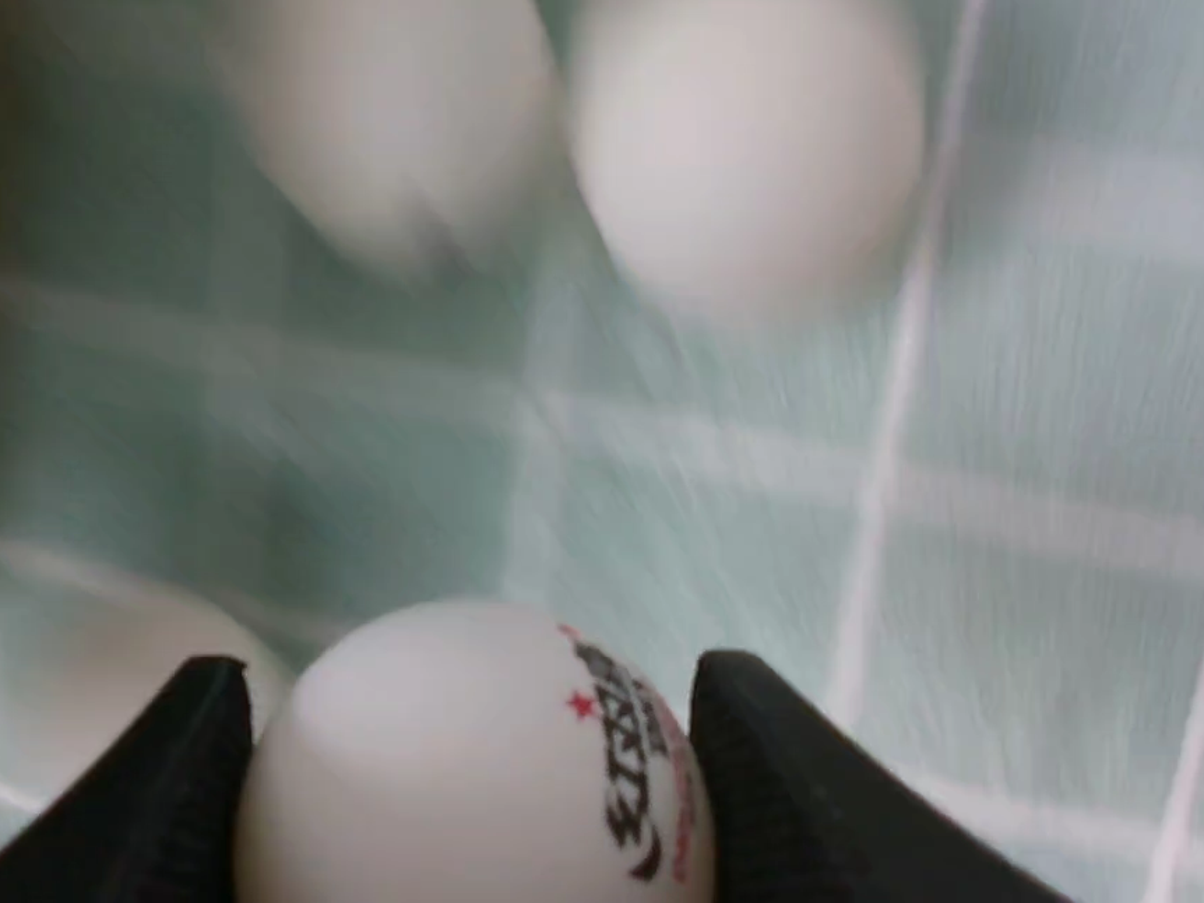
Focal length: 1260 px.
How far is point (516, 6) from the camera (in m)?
0.19
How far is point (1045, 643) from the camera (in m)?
0.19
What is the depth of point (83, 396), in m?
0.21
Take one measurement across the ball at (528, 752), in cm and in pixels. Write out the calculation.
Real span ≈ 3.6 cm
Edges: (256, 752), (692, 752)
Apparent span = 692 − 256 = 436 px
